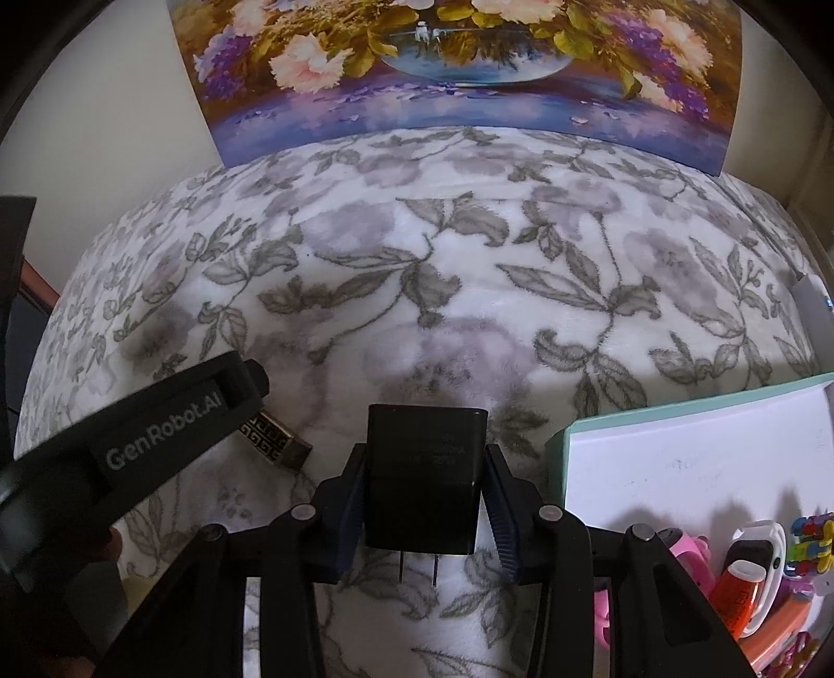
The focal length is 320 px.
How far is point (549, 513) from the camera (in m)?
0.075
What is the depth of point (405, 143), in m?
0.237
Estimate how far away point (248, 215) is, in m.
0.228
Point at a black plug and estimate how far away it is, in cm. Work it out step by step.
Pixel: (424, 457)
Endpoints: (366, 476), (480, 482)
Size in the image = √((480 − 366)² + (482 − 476)²) = 114 px
Actual size ≈ 3.8 cm
Distance = focal length × actual size / size in the image = 320 × 3.8 / 114 = 10.7 cm
